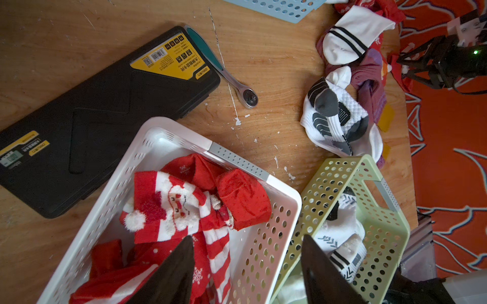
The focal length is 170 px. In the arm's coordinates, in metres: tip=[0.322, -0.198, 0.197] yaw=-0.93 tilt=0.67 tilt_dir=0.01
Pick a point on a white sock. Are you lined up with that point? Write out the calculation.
White sock: pixel (347, 41)
Where the gripper would land if lowered straight down: (204, 198)
Offset right in the picture ≈ 0.273 m
Offset up in the picture ≈ 0.254 m
Picture right, in the arm's axes = (cos(yaw), sin(yaw)) = (cos(-0.93), sin(-0.93)) = (0.598, -0.802)
Picture up, in the arm's axes = (-sin(yaw), cos(yaw)) = (0.802, 0.598)
Move = offset right × picture right + offset up × picture up = 0.273 × (0.598, -0.802) + 0.254 × (0.802, 0.598) = (0.367, -0.067) m
Target = tip + move = (0.322, -0.198) + (0.367, -0.067) = (0.689, -0.265) m
Distance to move = √(0.367² + (-0.067)²) = 0.373 m
Lined up (within 0.02 m)? 0.373 ≥ 0.02, so no
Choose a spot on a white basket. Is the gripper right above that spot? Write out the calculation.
White basket: pixel (254, 260)
Where the gripper would land if lowered straight down: (204, 198)
Offset right in the picture ≈ 0.077 m
Offset up in the picture ≈ -0.094 m
Picture right, in the arm's axes = (cos(yaw), sin(yaw)) = (cos(-0.93), sin(-0.93)) = (0.598, -0.802)
Picture up, in the arm's axes = (-sin(yaw), cos(yaw)) = (0.802, 0.598)
Move = offset right × picture right + offset up × picture up = 0.077 × (0.598, -0.802) + (-0.094) × (0.802, 0.598) = (-0.029, -0.118) m
Target = tip + move = (0.322, -0.198) + (-0.029, -0.118) = (0.293, -0.316) m
Distance to move = √((-0.029)² + (-0.118)²) = 0.122 m
Lined up (within 0.02 m)? 0.122 ≥ 0.02, so no
